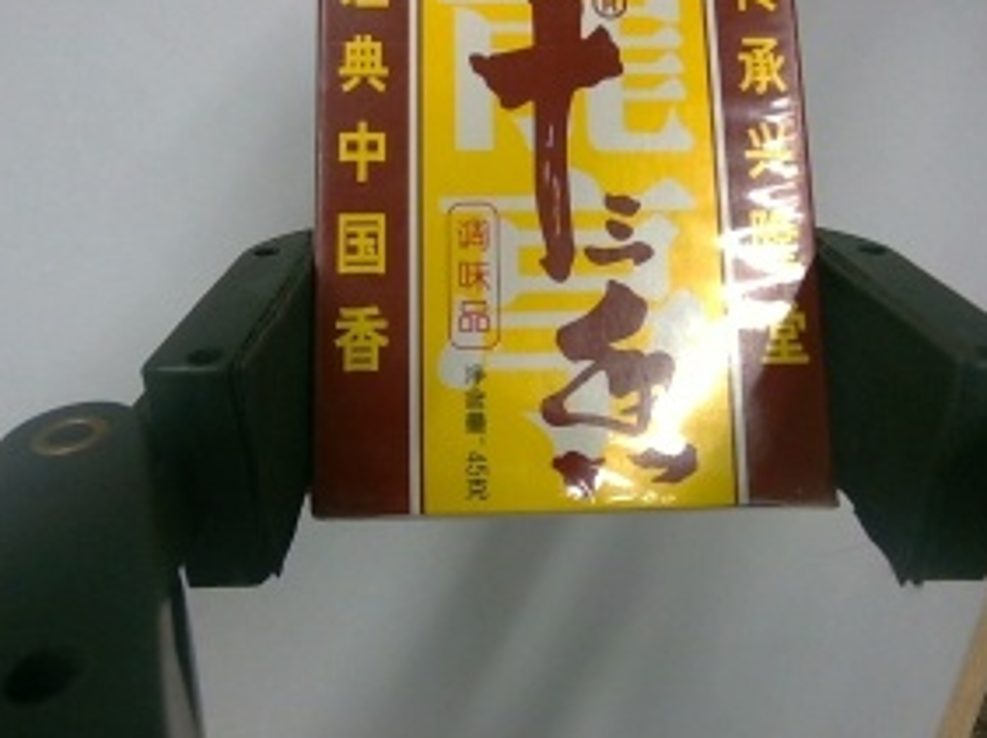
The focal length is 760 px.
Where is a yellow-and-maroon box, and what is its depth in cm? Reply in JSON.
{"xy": [568, 362], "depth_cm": 7.7}
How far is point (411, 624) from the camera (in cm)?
14.9
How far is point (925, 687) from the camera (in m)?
0.15
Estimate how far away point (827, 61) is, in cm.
20.0
